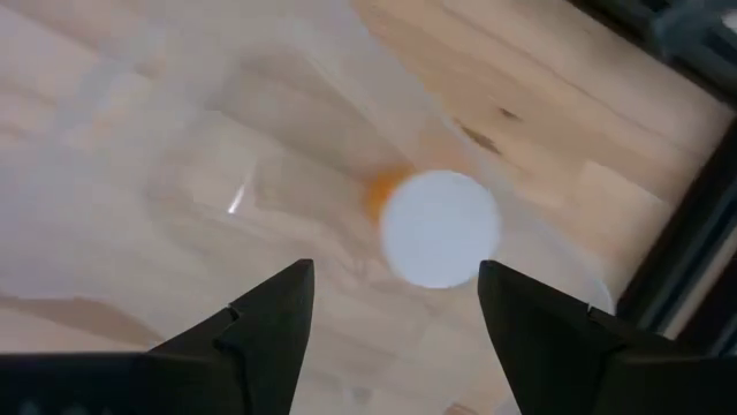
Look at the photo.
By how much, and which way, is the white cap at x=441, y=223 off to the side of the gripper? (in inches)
0.7 inches to the right

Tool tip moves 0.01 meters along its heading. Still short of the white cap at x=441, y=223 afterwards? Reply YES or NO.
YES

